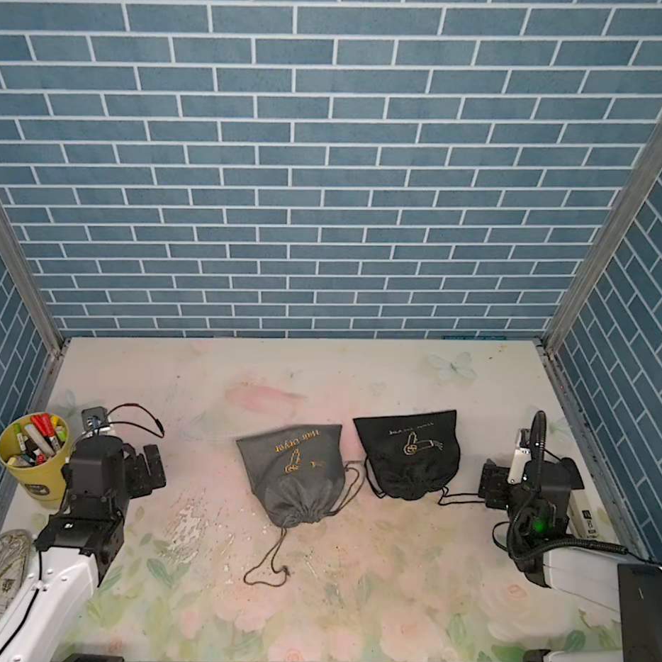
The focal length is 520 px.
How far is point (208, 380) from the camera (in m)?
1.164
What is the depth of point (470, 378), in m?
1.183
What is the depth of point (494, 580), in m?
0.887
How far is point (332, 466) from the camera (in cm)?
96.2
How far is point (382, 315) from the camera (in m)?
1.222
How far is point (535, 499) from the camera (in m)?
0.713
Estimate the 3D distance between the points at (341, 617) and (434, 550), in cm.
20.6
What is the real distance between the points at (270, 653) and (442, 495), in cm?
39.9
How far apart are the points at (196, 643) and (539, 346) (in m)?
1.015
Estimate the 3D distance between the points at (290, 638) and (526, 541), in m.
0.390
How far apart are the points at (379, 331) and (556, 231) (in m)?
0.423
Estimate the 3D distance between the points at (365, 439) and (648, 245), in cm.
62.8
